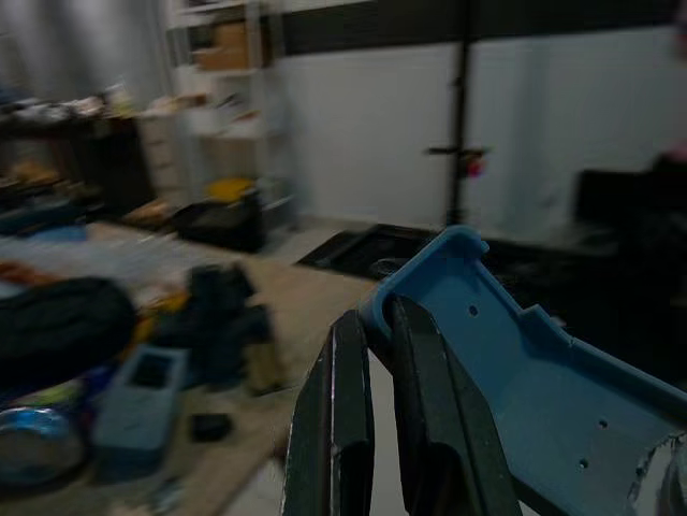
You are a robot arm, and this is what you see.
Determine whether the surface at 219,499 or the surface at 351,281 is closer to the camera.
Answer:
The surface at 219,499 is closer.
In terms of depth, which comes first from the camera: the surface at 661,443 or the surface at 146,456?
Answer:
The surface at 661,443 is in front.
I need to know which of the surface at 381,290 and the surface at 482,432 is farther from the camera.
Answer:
Farther: the surface at 381,290
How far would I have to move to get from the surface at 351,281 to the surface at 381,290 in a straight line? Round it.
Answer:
Somewhere around 45 cm.
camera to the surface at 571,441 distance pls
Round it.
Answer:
Estimated at 13 cm.
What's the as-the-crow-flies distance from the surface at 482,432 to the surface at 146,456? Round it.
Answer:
31 cm or so.
